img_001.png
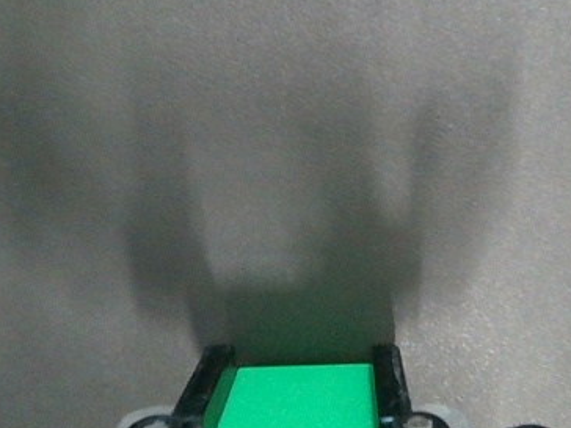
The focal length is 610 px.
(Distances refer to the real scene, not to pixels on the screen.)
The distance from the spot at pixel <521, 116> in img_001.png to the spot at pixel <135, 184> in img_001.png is 3.8 in.
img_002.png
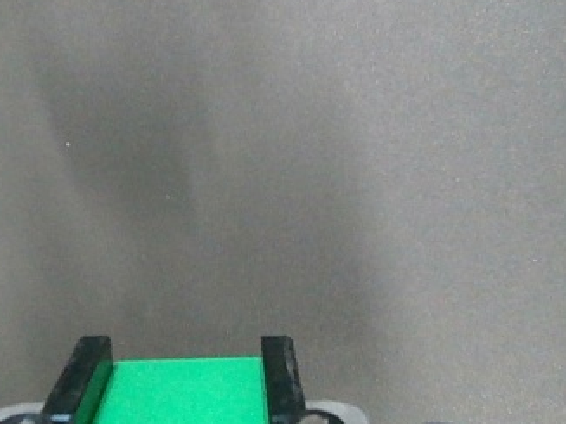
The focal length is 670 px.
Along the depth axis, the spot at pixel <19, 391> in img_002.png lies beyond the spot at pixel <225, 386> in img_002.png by 3.9 in.
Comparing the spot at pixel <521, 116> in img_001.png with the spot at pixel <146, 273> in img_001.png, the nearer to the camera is the spot at pixel <521, 116> in img_001.png.
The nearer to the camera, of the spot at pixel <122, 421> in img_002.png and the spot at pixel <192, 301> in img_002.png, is the spot at pixel <122, 421> in img_002.png.
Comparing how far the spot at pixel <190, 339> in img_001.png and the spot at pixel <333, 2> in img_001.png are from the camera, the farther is the spot at pixel <190, 339> in img_001.png.
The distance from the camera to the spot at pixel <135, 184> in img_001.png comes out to 6.1 in.
